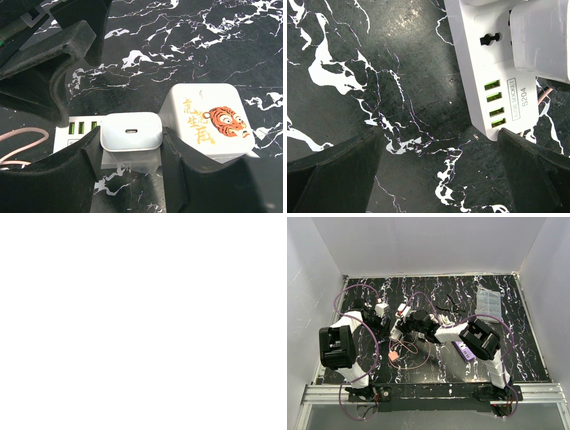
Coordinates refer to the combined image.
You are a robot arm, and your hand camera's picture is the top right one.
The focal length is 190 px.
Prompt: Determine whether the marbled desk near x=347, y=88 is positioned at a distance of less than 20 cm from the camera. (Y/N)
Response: Y.

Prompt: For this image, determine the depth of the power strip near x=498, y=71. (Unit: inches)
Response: 5.3 in, roughly.

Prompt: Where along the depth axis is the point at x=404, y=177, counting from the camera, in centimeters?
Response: It's roughly 17.9 cm from the lens.

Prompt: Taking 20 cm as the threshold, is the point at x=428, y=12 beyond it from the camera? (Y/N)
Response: N.

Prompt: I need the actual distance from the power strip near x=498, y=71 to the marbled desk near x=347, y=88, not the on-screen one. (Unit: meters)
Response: About 0.113 m.

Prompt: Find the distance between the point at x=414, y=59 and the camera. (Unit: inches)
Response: It's 6.0 in away.

